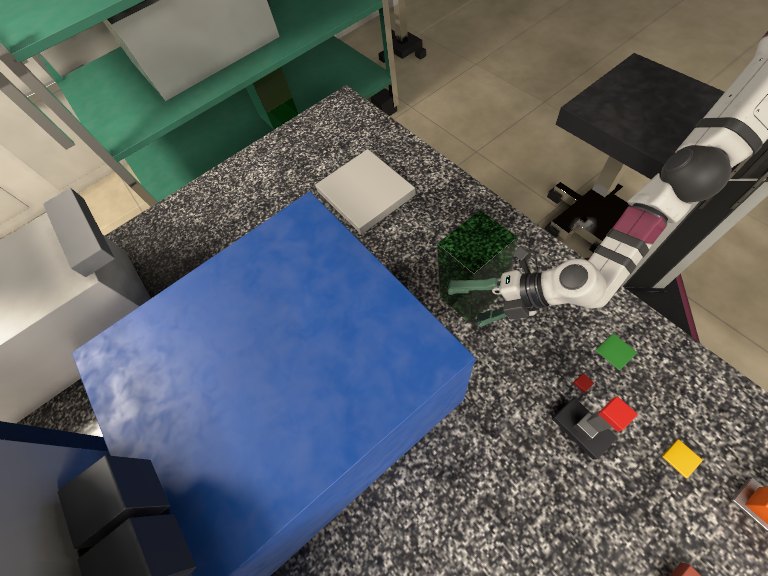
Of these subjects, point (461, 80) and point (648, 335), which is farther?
point (461, 80)

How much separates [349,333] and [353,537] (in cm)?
42.5

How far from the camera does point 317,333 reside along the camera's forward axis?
611 mm

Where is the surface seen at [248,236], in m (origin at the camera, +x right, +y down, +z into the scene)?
(-0.254, -0.097, 0.721)

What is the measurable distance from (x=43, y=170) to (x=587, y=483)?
320.5 cm

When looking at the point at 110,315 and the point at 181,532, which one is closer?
the point at 181,532

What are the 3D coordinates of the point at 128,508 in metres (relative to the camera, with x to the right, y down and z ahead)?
(-0.278, 0.240, 0.418)

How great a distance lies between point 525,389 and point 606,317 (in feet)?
0.839

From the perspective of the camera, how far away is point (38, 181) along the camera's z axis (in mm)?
2424

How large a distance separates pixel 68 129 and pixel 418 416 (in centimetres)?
288.1

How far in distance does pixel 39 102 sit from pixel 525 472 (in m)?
2.989

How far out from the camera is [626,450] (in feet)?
2.440

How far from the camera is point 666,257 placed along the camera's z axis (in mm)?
1339

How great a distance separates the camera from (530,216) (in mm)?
2065

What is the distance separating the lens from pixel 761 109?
0.545m

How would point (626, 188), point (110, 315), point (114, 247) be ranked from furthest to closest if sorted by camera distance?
point (626, 188) > point (114, 247) > point (110, 315)

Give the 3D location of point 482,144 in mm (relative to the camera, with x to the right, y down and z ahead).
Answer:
(602, -877, 2350)

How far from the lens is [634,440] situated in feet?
2.460

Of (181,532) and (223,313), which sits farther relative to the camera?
(223,313)

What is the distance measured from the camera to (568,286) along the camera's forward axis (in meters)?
0.618

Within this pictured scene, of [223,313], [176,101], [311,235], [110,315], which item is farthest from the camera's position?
[176,101]

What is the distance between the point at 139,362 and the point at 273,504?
325mm

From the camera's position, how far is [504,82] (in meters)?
2.584
